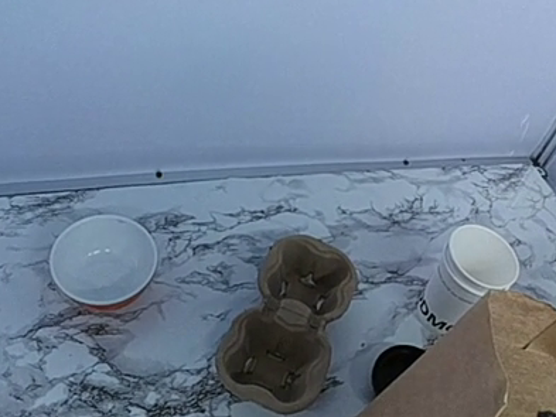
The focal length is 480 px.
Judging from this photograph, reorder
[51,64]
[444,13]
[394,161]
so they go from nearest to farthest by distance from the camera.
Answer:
[51,64] → [444,13] → [394,161]

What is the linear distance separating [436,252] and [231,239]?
0.29 m

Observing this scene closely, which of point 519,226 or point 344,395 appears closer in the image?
point 344,395

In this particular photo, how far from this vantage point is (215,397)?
459mm

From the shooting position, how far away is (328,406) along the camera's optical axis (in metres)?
0.47

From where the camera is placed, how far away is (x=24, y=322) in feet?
1.54

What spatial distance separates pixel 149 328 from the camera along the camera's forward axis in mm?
499

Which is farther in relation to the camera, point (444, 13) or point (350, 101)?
point (350, 101)

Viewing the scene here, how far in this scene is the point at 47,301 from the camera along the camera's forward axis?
49.4 centimetres

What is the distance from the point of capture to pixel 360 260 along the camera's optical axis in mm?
617

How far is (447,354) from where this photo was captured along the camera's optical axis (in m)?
0.24

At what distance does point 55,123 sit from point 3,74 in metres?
0.10

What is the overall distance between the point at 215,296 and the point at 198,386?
114 millimetres

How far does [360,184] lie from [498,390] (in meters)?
0.56

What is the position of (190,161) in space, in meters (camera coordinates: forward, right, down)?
(0.686, -0.128, -0.067)

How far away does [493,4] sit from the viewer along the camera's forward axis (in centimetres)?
60.5

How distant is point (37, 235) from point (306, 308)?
1.126 feet

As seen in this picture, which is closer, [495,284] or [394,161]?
[495,284]

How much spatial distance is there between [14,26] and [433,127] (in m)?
0.65

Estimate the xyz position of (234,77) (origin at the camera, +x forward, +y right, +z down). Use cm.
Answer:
(60.1, -5.8, -16.9)

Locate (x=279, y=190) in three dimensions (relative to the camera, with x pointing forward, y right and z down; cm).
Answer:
(68.2, 0.2, -2.6)

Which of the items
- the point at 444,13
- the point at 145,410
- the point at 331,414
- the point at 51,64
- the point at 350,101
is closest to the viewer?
the point at 145,410

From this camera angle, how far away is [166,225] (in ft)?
1.97
